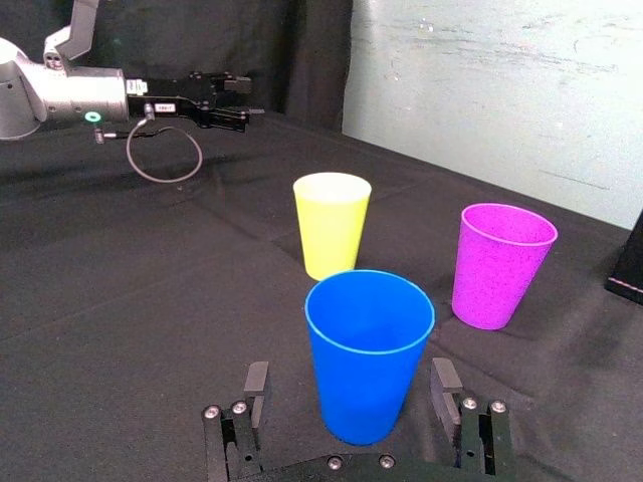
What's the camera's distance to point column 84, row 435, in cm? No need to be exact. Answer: The estimated depth of point column 84, row 435 from the camera is 22 cm.
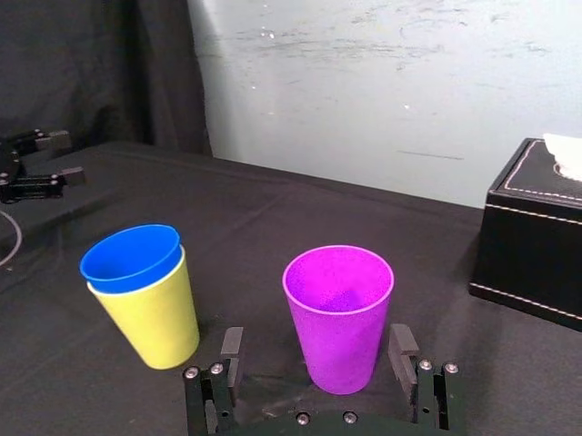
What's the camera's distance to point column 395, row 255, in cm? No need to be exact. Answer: The estimated depth of point column 395, row 255 from the camera is 35 cm.
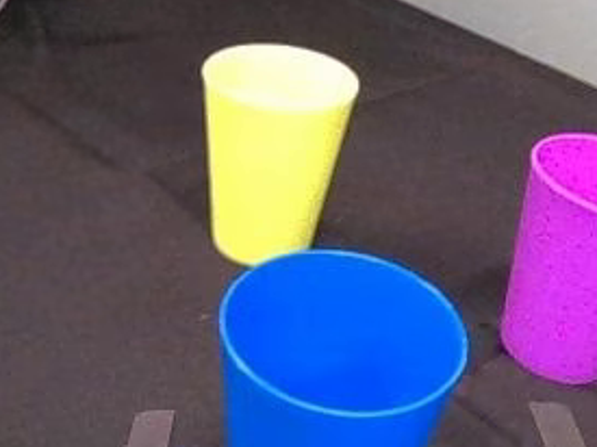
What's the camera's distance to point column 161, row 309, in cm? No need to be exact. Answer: The estimated depth of point column 161, row 309 from the camera is 34 cm.
